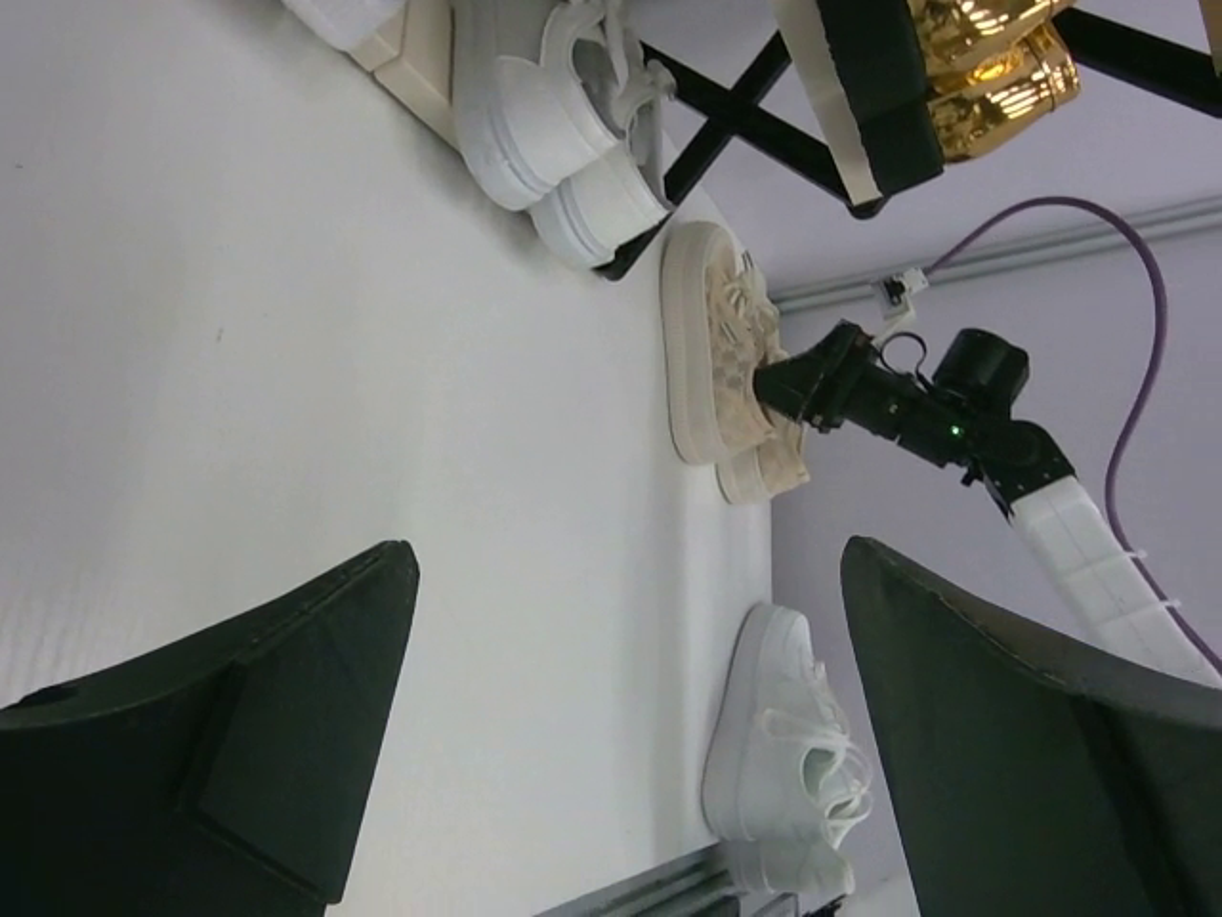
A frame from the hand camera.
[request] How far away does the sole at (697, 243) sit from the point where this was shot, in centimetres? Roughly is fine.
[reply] Roughly 73 centimetres from the viewpoint.
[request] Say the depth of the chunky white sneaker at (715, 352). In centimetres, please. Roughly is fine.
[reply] Depth: 71 centimetres.
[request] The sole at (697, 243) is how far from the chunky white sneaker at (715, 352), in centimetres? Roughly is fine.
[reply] Close to 11 centimetres.
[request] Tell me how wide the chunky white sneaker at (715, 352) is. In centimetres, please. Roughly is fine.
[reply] It measures about 9 centimetres.
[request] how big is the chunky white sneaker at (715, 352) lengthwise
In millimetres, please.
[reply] I'd say 237 millimetres.
